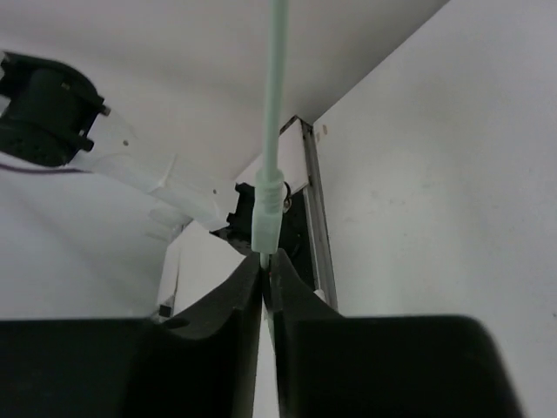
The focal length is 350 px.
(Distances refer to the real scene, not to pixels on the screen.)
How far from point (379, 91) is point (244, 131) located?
32.5 cm

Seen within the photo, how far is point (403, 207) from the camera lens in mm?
422

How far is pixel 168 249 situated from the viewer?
1053mm

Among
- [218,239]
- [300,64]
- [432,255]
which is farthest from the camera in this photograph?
[218,239]

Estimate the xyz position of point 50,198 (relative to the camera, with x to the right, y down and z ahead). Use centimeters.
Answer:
(-61.3, -3.6, 90.6)

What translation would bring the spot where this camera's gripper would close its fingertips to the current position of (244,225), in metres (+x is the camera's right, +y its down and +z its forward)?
(-0.042, -0.001, 0.312)

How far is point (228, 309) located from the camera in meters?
0.083

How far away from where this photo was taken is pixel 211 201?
1.440 ft

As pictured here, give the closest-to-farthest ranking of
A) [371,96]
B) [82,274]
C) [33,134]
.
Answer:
1. [33,134]
2. [371,96]
3. [82,274]

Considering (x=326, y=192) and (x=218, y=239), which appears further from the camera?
(x=218, y=239)

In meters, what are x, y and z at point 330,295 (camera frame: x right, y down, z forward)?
(0.067, 0.112, 0.457)

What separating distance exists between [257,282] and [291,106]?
67.1cm

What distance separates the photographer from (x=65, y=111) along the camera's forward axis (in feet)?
1.102

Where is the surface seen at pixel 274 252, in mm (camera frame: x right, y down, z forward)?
(-2, 16, 134)

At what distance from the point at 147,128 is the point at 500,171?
65.9 cm

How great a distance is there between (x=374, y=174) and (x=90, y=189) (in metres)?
0.756

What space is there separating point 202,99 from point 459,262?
568 mm

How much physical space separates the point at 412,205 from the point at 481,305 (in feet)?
0.465

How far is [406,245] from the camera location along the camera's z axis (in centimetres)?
39.7

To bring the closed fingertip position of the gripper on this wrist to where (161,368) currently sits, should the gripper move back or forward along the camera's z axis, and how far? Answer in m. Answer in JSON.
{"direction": "back", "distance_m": 0.114}

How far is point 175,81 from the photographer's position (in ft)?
2.177

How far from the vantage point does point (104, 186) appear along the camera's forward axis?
89.6 centimetres

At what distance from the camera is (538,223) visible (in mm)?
298

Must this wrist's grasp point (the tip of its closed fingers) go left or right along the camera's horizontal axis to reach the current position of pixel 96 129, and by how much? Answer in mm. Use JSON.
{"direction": "left", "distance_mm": 188}

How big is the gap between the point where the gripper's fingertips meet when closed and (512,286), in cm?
25.7

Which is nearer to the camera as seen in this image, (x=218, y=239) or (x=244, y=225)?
(x=244, y=225)

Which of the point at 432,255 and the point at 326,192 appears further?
the point at 326,192
